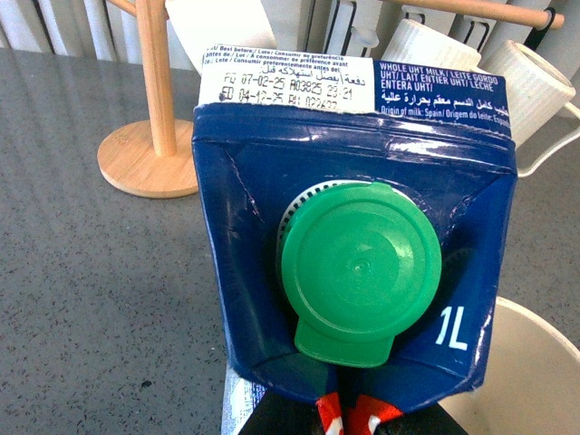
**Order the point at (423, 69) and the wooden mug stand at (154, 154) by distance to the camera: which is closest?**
The point at (423, 69)

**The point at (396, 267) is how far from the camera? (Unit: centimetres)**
6.7 cm

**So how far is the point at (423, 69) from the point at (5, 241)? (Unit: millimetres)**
316 mm

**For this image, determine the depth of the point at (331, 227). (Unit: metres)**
0.066 m

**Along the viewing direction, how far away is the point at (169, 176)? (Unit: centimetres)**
34.0 cm

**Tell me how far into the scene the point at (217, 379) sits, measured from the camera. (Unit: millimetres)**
224 mm

